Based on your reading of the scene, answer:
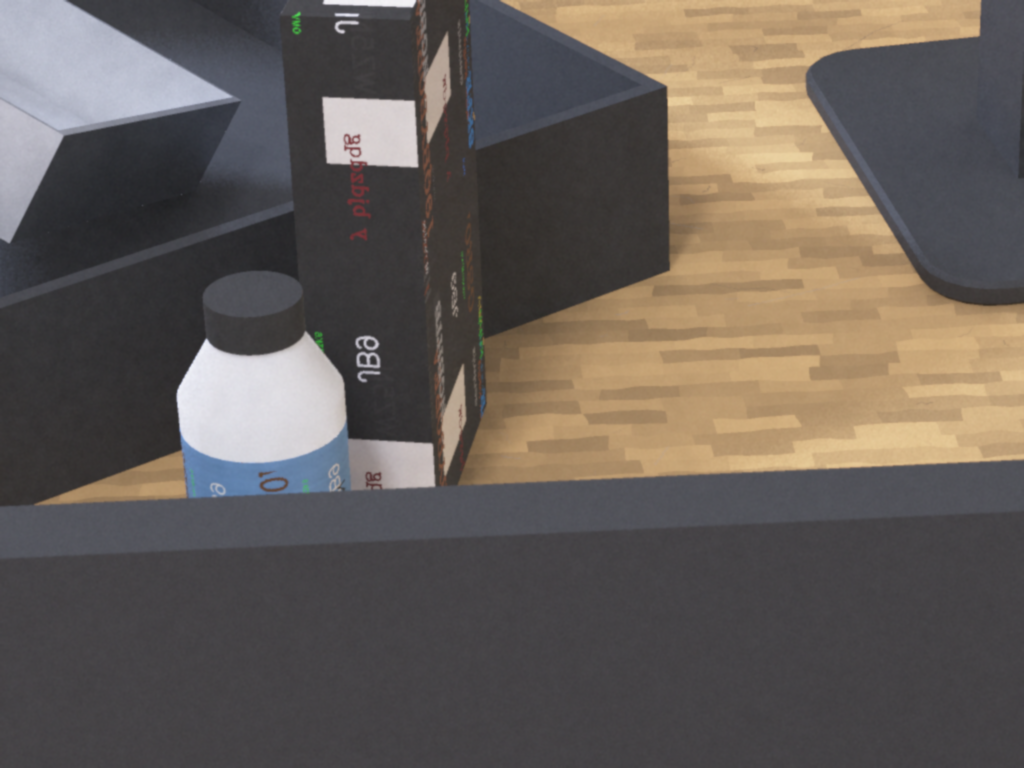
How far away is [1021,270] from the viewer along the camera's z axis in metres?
1.199

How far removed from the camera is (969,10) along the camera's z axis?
1.436m

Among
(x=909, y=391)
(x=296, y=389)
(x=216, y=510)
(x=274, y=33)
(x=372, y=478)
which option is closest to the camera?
(x=216, y=510)

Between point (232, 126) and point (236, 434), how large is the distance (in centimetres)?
38.4

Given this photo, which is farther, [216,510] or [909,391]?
[909,391]

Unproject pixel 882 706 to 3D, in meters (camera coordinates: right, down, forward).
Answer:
(0.076, 0.066, 0.675)

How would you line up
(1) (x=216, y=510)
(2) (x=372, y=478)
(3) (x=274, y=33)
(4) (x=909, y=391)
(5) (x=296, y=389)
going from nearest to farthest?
(1) (x=216, y=510)
(5) (x=296, y=389)
(2) (x=372, y=478)
(4) (x=909, y=391)
(3) (x=274, y=33)

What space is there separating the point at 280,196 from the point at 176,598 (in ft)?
2.113

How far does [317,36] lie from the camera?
38.87 inches

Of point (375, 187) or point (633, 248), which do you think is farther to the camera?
point (633, 248)

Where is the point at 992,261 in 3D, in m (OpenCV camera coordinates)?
(0.175, -0.045, 1.206)

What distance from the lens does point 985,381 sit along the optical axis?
1.149 meters

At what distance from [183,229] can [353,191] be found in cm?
26.8

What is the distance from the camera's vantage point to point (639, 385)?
1155mm

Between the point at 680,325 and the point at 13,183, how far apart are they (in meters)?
0.253

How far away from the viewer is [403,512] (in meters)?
0.661

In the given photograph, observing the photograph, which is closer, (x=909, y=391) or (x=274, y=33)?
(x=909, y=391)

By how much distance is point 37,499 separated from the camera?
1098mm

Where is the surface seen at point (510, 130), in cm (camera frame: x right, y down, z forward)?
(-0.1, -8.9, 116.5)

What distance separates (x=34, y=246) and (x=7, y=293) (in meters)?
0.039

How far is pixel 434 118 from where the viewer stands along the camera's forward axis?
1025 millimetres

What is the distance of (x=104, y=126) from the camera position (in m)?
1.121

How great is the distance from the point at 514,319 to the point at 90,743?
0.536 m
